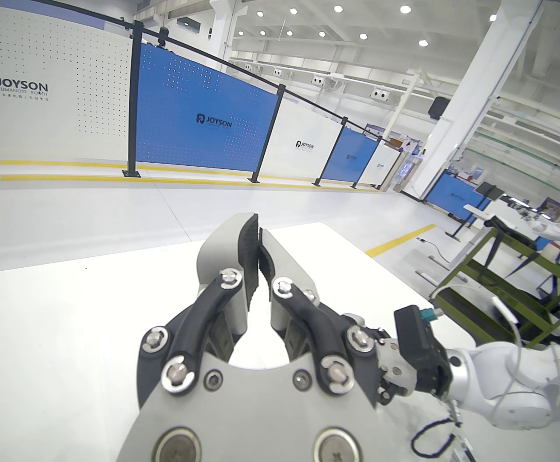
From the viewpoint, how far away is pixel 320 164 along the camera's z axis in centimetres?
351.1

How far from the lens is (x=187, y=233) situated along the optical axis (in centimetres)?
148.8

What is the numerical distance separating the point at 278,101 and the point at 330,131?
1199 millimetres

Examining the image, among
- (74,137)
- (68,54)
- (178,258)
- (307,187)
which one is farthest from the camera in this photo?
(307,187)

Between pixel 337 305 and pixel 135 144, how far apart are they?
2094mm

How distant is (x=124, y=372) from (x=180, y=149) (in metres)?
2.176

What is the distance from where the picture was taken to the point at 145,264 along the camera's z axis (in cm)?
40.7

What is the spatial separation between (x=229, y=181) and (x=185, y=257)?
2.129m

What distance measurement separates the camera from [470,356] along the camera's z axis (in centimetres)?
26.7

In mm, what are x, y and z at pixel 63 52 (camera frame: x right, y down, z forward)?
(-1333, -1196, 1200)

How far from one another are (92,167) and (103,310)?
1997 mm

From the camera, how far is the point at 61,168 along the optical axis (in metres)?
1.565

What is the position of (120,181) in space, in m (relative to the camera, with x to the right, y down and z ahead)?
(-1.207, -0.434, 1.713)

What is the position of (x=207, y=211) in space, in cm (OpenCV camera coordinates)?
(-49.8, -19.5, 181.8)

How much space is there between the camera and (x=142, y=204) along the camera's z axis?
157.7 centimetres

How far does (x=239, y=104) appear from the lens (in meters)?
2.138

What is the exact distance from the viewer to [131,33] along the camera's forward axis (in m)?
1.381

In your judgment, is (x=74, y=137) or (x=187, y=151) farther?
(x=187, y=151)

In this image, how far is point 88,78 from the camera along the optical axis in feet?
4.484

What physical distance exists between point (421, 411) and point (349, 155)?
4107mm

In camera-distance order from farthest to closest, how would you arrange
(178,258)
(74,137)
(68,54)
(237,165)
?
(237,165)
(74,137)
(68,54)
(178,258)

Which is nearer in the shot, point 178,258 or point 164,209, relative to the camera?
point 178,258

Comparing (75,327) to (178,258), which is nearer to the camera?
(75,327)
